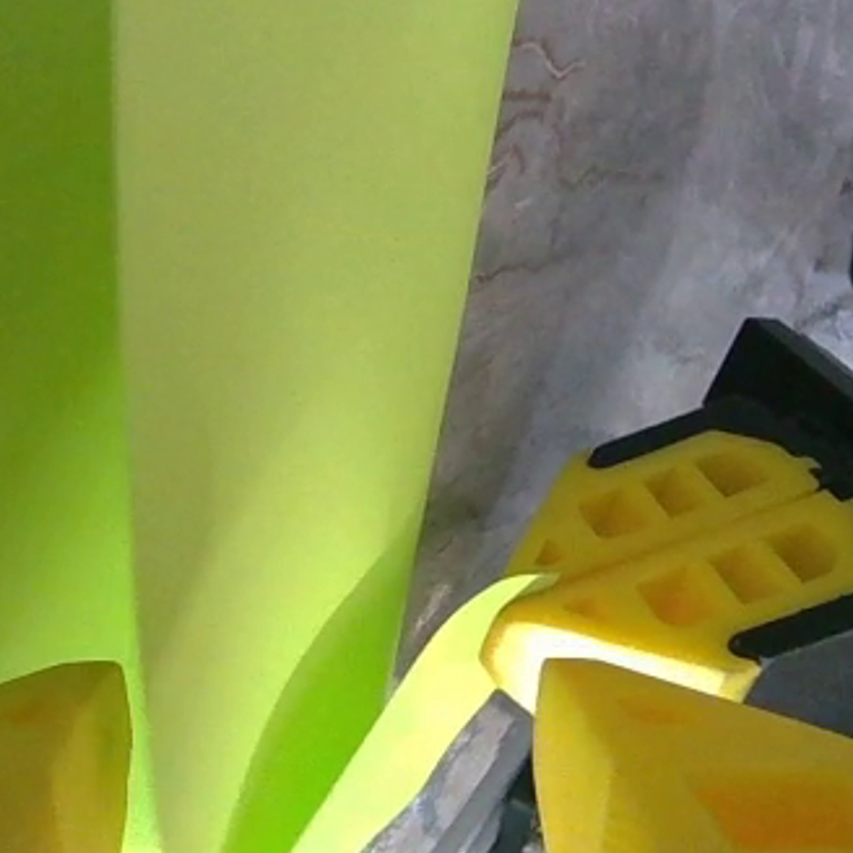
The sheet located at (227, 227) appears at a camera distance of 9.5 cm.
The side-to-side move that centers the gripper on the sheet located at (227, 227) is 1.0 cm to the left.
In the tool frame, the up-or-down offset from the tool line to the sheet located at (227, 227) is 4.0 cm up.
